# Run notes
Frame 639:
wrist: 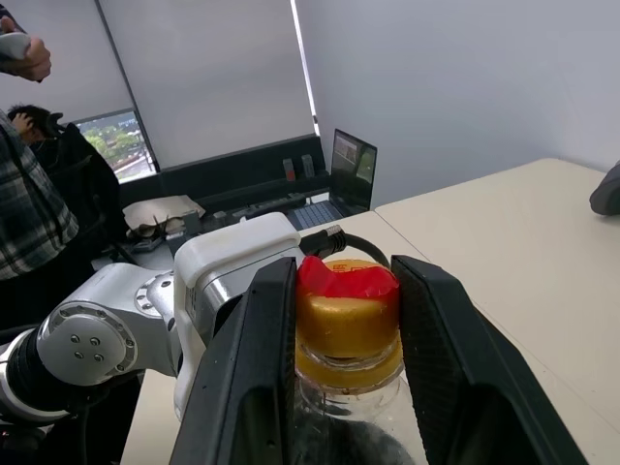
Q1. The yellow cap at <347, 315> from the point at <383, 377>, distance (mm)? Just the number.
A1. 24

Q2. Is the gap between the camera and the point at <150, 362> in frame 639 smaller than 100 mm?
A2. no

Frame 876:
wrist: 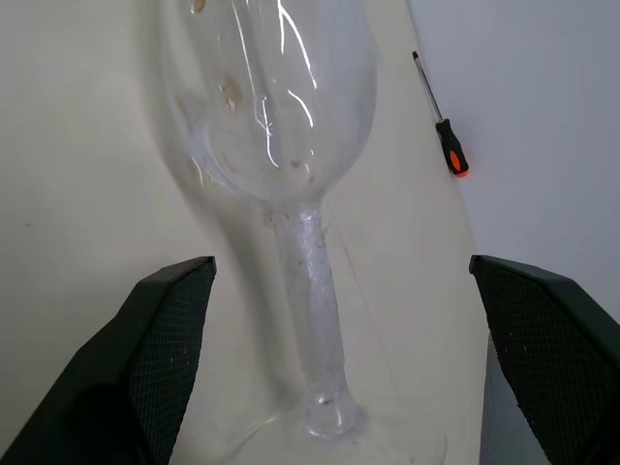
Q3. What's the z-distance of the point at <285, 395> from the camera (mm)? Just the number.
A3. 139

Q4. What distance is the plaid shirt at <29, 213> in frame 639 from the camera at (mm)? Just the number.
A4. 885

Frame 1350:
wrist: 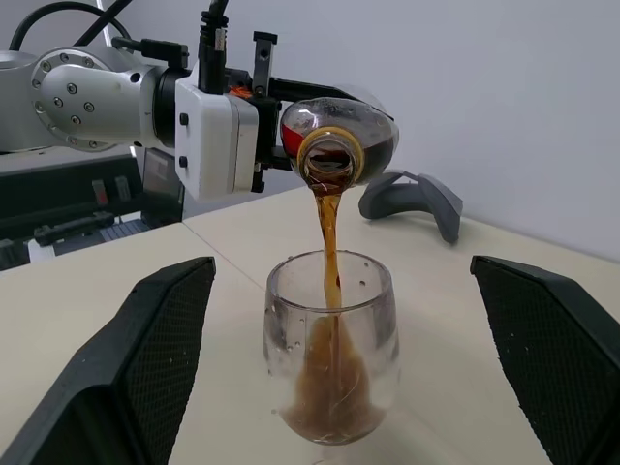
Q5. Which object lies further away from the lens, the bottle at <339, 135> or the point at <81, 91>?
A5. point at <81, 91>

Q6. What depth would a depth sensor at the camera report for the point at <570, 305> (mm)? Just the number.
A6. 68

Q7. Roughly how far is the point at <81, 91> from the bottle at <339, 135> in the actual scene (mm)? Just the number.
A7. 156

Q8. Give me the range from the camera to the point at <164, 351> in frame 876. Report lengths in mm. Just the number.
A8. 69

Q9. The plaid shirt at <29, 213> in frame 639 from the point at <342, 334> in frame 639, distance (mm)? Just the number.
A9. 1031

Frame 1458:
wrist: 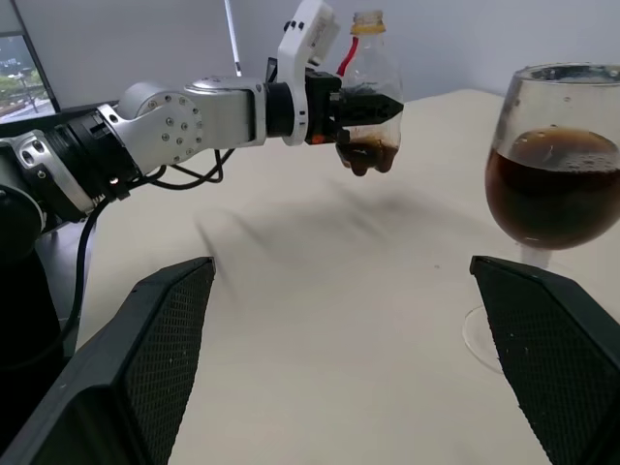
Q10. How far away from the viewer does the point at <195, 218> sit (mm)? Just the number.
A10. 461

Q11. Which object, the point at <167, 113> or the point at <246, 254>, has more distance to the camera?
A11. point at <246, 254>

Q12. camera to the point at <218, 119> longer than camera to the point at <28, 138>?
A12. yes

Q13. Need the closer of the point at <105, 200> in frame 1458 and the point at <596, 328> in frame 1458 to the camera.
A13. point at <596, 328> in frame 1458

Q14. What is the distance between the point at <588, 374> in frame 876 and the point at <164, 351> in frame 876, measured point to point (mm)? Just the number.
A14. 73

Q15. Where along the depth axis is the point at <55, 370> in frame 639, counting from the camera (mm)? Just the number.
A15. 235

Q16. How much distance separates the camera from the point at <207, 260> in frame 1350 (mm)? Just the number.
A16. 97

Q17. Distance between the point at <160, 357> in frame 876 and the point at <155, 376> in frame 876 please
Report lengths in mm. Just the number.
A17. 3

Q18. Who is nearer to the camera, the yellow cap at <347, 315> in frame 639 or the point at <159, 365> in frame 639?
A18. yellow cap at <347, 315> in frame 639

